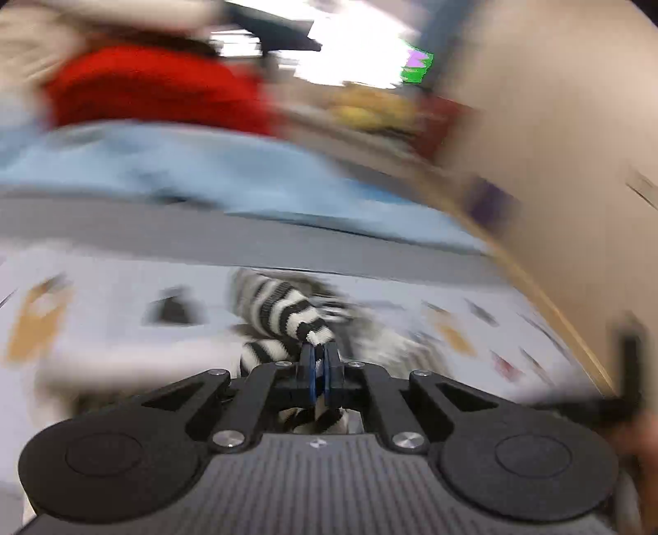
How far is pixel (410, 289) away from pixel (219, 517)?
(a) 139.5 cm
(b) 36.4 cm
(c) 89.2 cm
(d) 57.0 cm
=> (d) 57.0 cm
Depth reading at pixel (354, 46)?
(a) 75.8 cm
(b) 352.0 cm
(c) 163.3 cm
=> (c) 163.3 cm
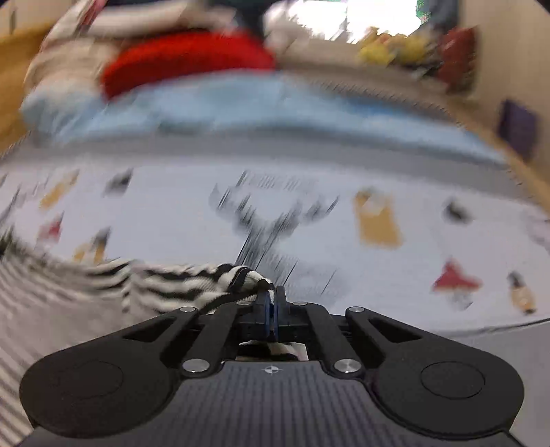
How far is pixel (223, 36) away from pixel (387, 364)?
(a) 89.3 cm
(b) 42.2 cm
=> (a) 89.3 cm
Depth reading at pixel (397, 145)?
(a) 83.3 cm
(b) 55.9 cm
=> (b) 55.9 cm
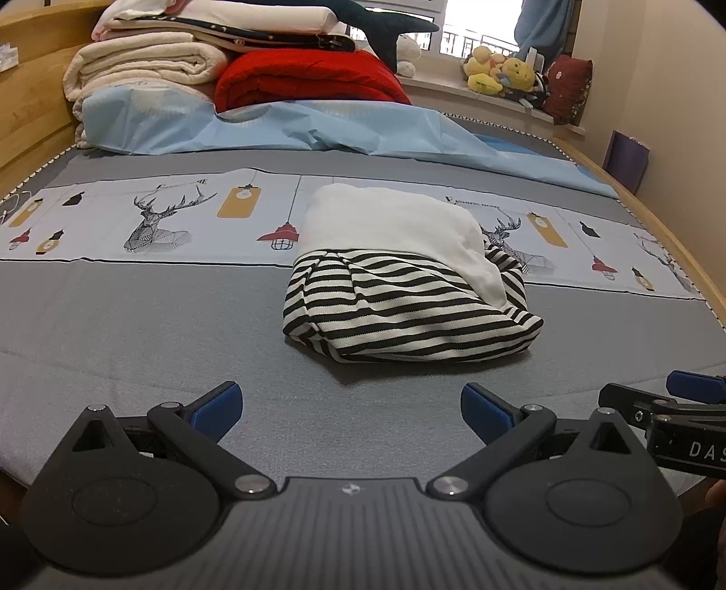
How far is pixel (223, 458) away from pixel (338, 115)?
(a) 22.6 cm
(b) 181.7 cm
(c) 45.2 cm
(d) 90.6 cm
=> (d) 90.6 cm
Depth reading at pixel (597, 394)?
(a) 50.9 cm
(b) 33.6 cm
=> (b) 33.6 cm
